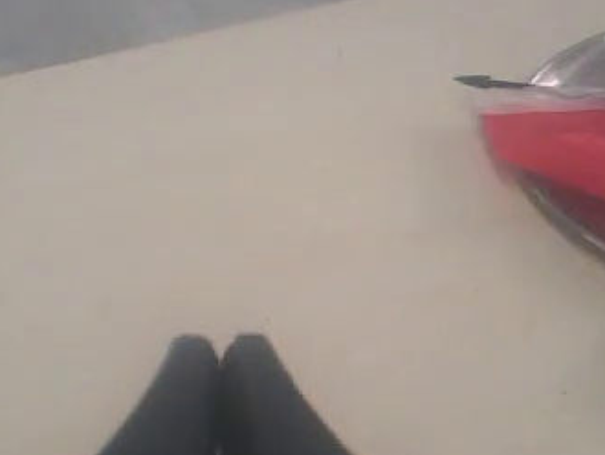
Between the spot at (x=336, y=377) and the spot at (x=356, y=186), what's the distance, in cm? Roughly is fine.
The distance is about 15 cm.
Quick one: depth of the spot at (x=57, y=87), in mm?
It's about 682 mm away.
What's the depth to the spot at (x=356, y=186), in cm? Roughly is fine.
Its depth is about 58 cm.
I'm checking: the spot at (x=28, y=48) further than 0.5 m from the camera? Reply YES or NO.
YES
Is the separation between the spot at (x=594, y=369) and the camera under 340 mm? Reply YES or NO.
NO
